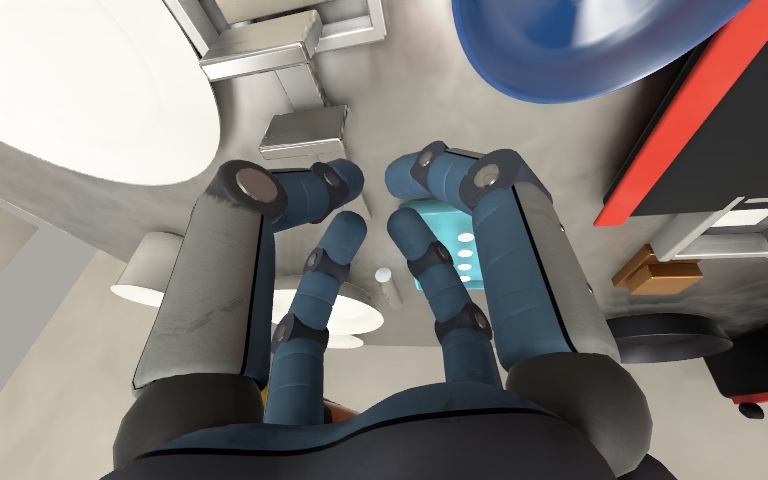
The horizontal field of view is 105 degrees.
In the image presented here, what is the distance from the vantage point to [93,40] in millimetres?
219

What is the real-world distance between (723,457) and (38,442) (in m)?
2.35

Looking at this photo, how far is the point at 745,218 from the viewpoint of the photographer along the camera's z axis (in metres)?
0.34

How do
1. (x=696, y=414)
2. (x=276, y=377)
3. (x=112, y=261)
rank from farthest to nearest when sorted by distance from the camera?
(x=112, y=261) > (x=696, y=414) > (x=276, y=377)

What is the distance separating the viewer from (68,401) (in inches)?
49.79

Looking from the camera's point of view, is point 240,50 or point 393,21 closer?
point 240,50

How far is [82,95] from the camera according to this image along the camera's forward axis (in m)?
0.26

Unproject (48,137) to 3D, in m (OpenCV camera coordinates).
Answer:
(-0.331, -0.101, 0.290)

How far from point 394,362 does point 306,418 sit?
106.1 cm

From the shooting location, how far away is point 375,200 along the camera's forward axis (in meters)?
0.36

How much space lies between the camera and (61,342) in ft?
4.75

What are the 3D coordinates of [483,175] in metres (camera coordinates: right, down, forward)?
(0.026, -0.017, 0.076)

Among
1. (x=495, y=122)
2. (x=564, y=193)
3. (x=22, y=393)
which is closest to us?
(x=495, y=122)

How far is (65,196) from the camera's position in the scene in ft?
1.30

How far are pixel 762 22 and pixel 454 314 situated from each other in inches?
9.06

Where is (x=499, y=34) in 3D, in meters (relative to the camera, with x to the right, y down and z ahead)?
(0.073, -0.130, 0.186)

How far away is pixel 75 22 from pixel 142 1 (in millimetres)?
72

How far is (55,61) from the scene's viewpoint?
23.5 centimetres

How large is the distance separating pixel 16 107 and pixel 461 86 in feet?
1.32

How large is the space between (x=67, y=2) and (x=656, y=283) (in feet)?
2.17

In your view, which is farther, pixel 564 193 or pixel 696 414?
pixel 696 414

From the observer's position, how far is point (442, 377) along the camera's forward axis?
1019 mm

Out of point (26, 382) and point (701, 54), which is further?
point (26, 382)
